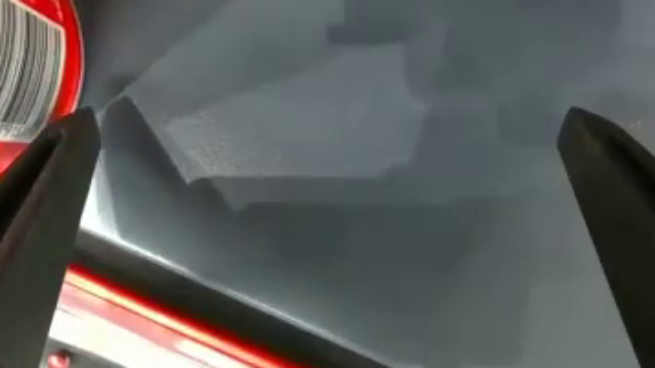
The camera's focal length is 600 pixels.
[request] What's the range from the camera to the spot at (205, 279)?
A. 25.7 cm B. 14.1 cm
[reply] B
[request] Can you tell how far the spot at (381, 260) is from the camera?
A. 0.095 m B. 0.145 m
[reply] B
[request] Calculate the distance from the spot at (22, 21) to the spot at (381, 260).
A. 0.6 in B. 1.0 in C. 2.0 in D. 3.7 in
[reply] D
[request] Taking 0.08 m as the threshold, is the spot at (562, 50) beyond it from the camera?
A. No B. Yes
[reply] B
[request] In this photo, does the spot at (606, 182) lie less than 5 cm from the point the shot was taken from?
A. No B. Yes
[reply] A
